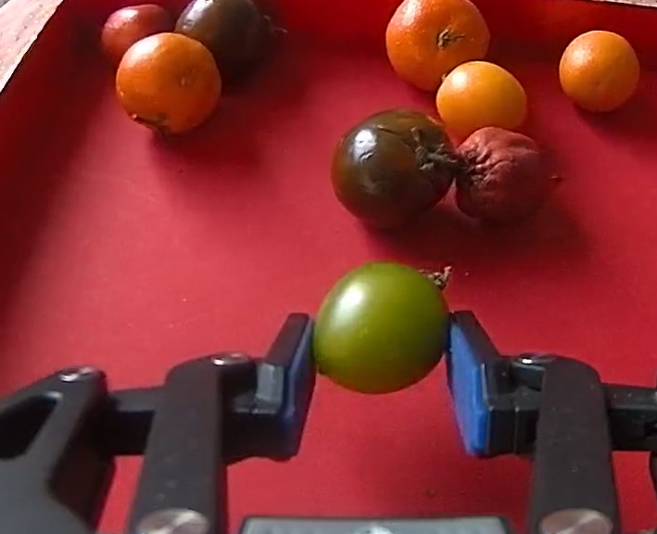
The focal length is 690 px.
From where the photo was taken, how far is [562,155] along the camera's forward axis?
25.2cm

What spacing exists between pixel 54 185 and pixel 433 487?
169 mm

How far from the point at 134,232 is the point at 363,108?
0.332ft

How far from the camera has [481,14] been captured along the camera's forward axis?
274 millimetres

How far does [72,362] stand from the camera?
0.198 m

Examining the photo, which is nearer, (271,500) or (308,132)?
(271,500)

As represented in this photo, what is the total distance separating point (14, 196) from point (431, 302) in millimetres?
164

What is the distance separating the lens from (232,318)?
0.210 m

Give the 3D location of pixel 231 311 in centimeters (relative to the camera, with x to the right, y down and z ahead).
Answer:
(-3.0, 1.4, 21.1)

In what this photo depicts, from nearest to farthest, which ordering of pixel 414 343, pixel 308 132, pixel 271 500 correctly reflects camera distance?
pixel 414 343 → pixel 271 500 → pixel 308 132

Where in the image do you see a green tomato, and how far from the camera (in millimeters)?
(379, 338), 145 millimeters

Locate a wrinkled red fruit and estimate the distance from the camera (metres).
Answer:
(501, 174), 0.210 metres

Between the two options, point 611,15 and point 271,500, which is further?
point 611,15

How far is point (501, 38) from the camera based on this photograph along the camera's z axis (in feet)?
0.919

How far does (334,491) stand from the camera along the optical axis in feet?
0.581

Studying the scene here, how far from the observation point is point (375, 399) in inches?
7.62

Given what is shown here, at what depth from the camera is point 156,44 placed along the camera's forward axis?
23.2 cm

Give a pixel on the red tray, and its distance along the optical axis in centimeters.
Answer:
(13, 183), 23.4 centimeters

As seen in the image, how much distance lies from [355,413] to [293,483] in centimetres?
2.7

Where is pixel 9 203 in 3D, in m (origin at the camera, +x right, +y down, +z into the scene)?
(-0.116, -0.020, 0.230)
